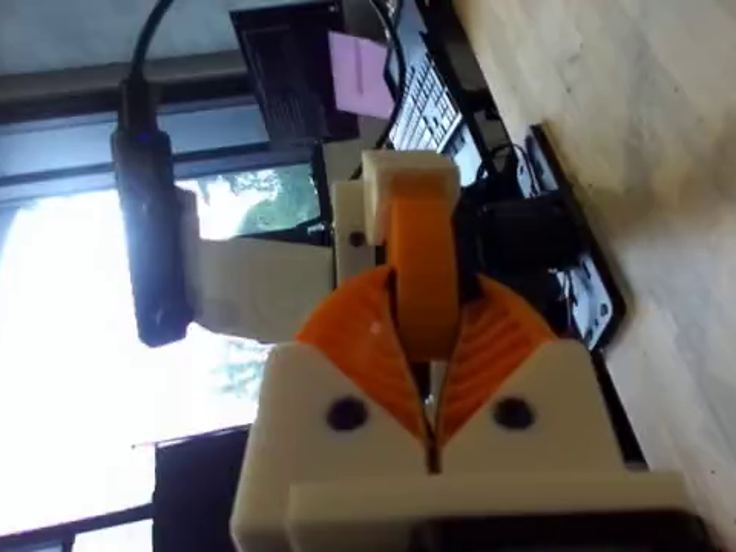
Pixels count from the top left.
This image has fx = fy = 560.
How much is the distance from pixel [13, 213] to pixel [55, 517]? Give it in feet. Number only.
5.9

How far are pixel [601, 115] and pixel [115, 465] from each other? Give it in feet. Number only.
10.2

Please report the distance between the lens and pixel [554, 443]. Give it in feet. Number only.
0.4

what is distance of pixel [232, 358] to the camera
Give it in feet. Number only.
10.5

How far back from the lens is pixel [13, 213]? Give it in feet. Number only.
11.5

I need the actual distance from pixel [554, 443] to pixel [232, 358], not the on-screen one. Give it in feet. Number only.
10.5

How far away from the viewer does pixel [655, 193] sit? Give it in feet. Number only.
1.1

